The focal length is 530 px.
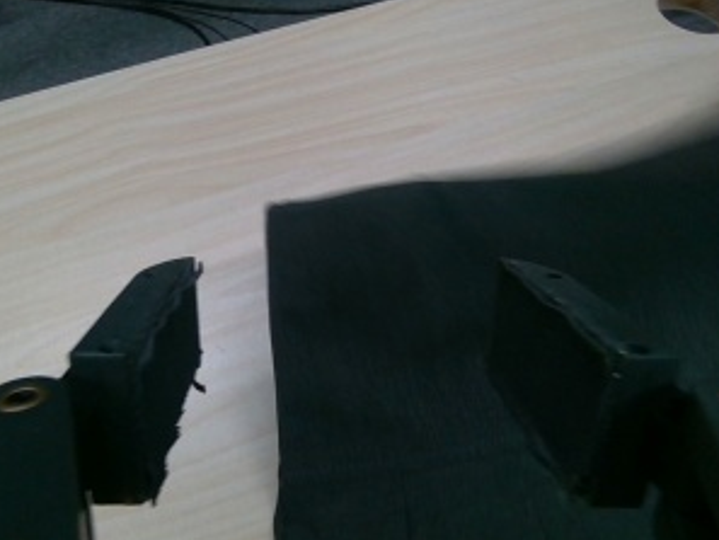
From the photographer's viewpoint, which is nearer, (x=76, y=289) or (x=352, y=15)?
(x=76, y=289)

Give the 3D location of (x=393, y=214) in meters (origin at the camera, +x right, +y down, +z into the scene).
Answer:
(0.017, -0.029, 0.282)

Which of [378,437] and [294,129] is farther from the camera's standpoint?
[294,129]

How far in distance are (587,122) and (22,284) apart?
32.6 cm

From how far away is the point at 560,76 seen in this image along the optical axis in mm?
344

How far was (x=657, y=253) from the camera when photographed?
28.0 centimetres

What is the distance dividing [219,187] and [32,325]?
0.387 feet

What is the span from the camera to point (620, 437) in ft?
0.25

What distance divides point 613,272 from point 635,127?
0.11 meters

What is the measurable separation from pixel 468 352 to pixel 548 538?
78 mm

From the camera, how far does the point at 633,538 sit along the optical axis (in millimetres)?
210

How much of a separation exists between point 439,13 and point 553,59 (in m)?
0.08

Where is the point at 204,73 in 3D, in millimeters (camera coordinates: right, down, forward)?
(-100, -127, 328)

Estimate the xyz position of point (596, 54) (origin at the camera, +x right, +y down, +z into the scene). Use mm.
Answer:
(151, -139, 356)

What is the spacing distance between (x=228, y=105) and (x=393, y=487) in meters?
0.23

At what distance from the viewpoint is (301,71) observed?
13.13 inches

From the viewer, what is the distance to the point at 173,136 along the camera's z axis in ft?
0.98

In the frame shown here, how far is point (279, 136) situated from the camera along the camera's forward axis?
305 mm

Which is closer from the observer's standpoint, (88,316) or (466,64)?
(88,316)

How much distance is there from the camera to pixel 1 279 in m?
0.25

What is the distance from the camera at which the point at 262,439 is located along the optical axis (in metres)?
0.22
